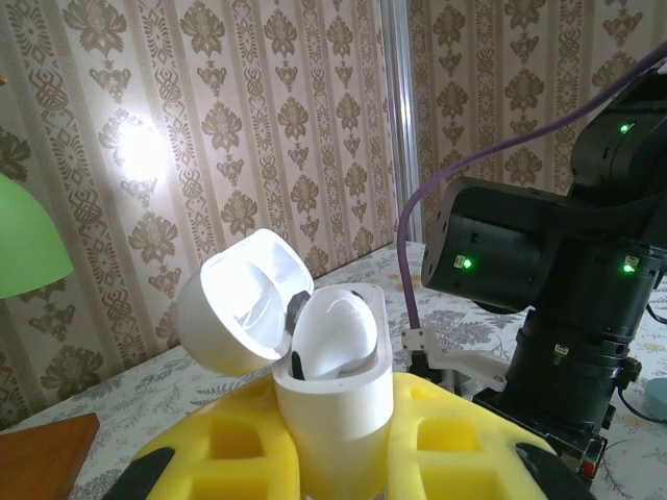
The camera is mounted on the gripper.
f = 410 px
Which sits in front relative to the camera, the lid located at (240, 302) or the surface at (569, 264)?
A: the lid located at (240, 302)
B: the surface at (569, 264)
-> A: the lid located at (240, 302)
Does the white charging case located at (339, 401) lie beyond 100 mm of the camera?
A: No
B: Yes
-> A: No
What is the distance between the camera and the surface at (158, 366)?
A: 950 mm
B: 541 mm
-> B: 541 mm
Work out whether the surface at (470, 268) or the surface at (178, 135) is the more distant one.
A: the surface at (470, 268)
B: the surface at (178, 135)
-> B: the surface at (178, 135)
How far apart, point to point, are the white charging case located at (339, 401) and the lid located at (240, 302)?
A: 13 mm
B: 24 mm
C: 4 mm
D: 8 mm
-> B: 24 mm
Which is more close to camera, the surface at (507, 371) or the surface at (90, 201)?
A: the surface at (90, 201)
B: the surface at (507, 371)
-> B: the surface at (507, 371)
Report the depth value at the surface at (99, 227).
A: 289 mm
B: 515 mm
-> B: 515 mm
